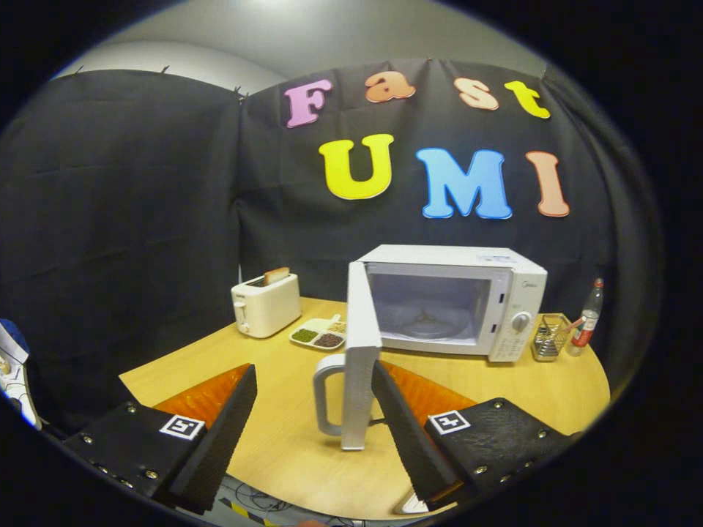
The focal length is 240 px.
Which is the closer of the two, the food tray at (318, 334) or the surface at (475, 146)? the food tray at (318, 334)
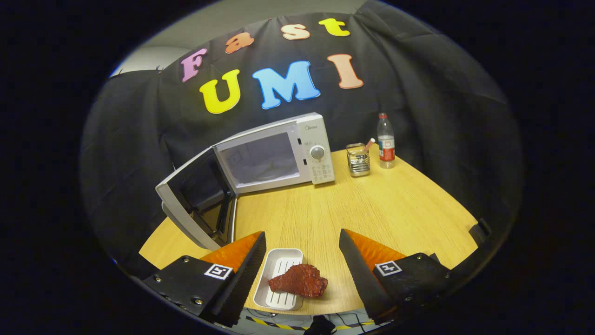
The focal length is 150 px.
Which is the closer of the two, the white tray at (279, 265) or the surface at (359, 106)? the white tray at (279, 265)
